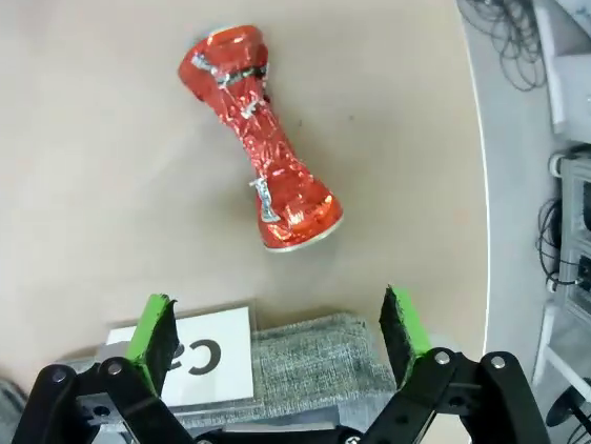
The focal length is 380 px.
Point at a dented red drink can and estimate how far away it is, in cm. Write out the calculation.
Pixel: (260, 140)
Opposite edges: (210, 34), (307, 244)
Size in pixels = sqrt((307 - 210)^2 + (244 - 34)^2) = 231 px
True size ≈ 12.2 cm
Distance = focal length * true size / size in pixels = 380 * 12.2 / 231 = 20.1 cm
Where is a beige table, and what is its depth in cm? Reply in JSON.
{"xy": [59, 172], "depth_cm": 24.2}
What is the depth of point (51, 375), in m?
0.086
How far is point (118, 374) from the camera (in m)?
0.092
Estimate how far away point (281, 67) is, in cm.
23.1
